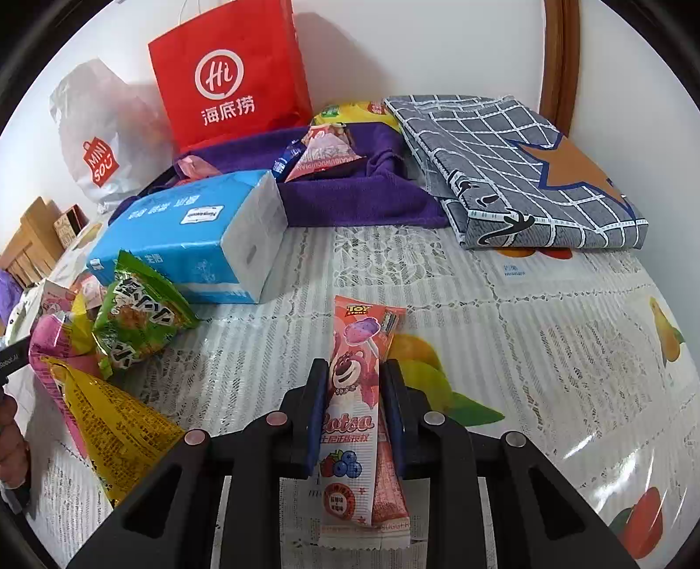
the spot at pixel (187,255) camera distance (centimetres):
12.9
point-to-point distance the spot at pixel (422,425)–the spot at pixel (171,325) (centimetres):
14.7
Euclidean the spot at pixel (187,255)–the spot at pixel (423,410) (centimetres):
13.6
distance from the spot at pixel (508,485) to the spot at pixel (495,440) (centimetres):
1.9
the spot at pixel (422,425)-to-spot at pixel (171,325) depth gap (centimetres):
6.5
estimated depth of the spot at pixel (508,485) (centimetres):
4.6
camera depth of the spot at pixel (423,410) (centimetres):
8.0
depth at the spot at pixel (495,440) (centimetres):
6.4
